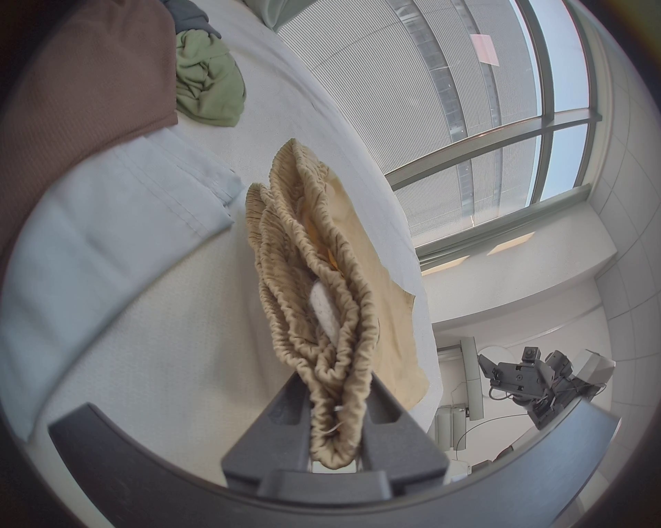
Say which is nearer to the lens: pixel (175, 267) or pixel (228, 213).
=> pixel (175, 267)
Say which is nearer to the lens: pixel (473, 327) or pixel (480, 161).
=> pixel (480, 161)
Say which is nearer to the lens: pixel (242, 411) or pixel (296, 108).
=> pixel (242, 411)
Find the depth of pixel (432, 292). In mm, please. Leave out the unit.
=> 1880
